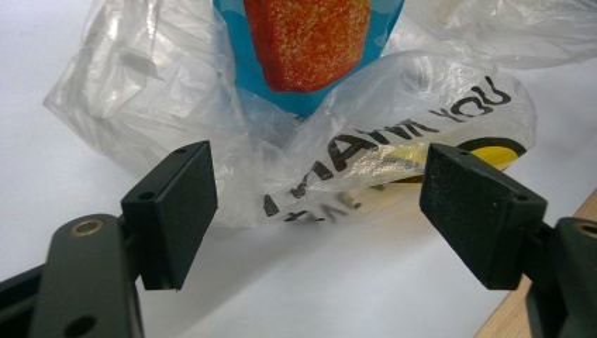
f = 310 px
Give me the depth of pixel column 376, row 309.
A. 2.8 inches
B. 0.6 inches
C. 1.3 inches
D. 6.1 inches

D

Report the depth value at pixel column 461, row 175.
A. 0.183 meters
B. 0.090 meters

B

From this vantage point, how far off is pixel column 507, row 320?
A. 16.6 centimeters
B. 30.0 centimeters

A

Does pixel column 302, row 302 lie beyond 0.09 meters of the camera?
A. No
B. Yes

B

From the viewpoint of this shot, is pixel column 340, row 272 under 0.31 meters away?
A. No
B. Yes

B

